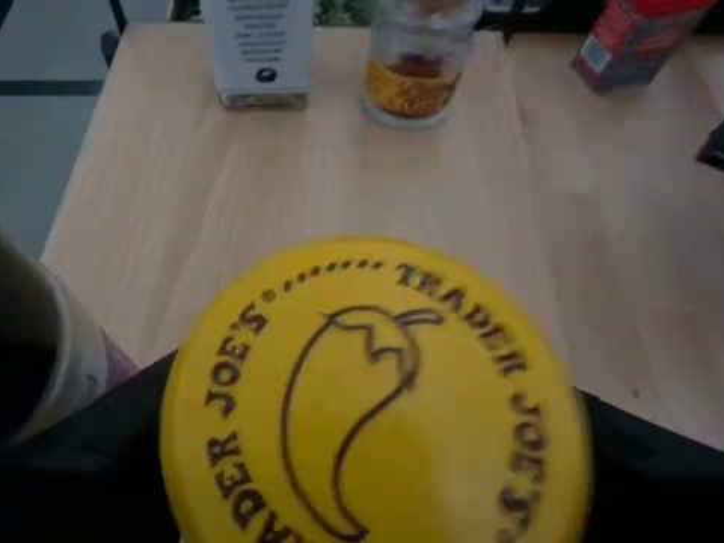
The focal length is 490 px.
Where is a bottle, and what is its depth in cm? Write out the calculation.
Location: (423, 30)
Endpoints: (368, 55), (462, 67)
Apparent size = sqrt((462 - 368)^2 + (67 - 55)^2) = 95 px
Actual size: about 3.8 cm
Distance from the camera = focal length * actual size / apparent size = 490 * 3.8 / 95 = 19.6 cm
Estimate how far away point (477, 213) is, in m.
0.181
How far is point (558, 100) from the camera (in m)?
0.410
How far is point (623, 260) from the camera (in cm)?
33.6
